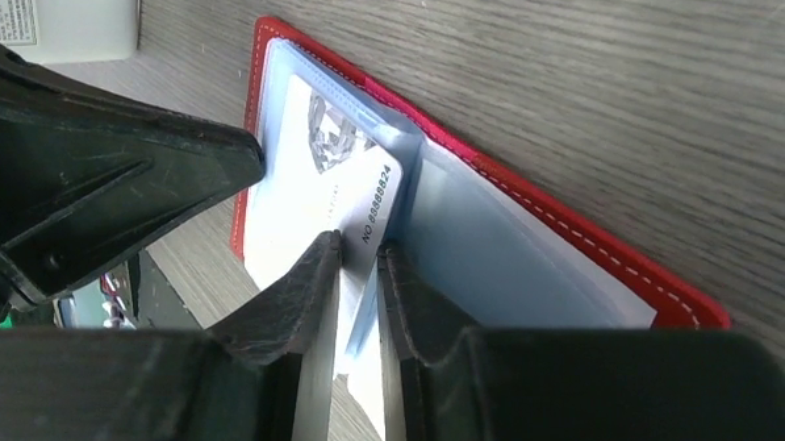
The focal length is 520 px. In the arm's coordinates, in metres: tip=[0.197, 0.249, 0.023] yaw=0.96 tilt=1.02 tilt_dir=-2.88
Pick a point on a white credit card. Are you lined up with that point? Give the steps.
White credit card: at (330, 179)
Spot straight below the gripper: (356, 247)
Error right in the image: about -0.010 m
Error up in the image: about 0.019 m
Image right, in the arm's axes = (cos(yaw), sin(yaw)) = (cos(0.96), sin(0.96)) = (0.574, 0.819)
Image up, in the arm's axes = (-sin(yaw), cos(yaw)) = (-0.819, 0.574)
Move = error right * image right + error up * image up = -0.010 * (0.574, 0.819) + 0.019 * (-0.819, 0.574) = (-0.021, 0.003) m
Goal = tip + move = (0.197, 0.249) + (-0.021, 0.003) = (0.176, 0.252) m
Length of the move = sqrt((-0.021)^2 + 0.003^2) = 0.021 m
Lined up (within 0.02 m)? 0.021 >= 0.02, so no
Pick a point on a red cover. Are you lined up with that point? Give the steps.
Red cover: at (681, 304)
Spot straight below the gripper: (356, 247)
Error right in the image: about 0.082 m
Error up in the image: about 0.016 m (measured in the arm's xy plane; from this camera angle, the point appears below the landing spot)
Image right, in the arm's axes = (cos(yaw), sin(yaw)) = (cos(0.96), sin(0.96)) = (0.574, 0.819)
Image up, in the arm's axes = (-sin(yaw), cos(yaw)) = (-0.819, 0.574)
Move = error right * image right + error up * image up = 0.082 * (0.574, 0.819) + 0.016 * (-0.819, 0.574) = (0.034, 0.076) m
Goal = tip + move = (0.197, 0.249) + (0.034, 0.076) = (0.231, 0.325) m
Length of the move = sqrt(0.034^2 + 0.076^2) = 0.083 m
Lined up (within 0.02 m)? 0.083 >= 0.02, so no
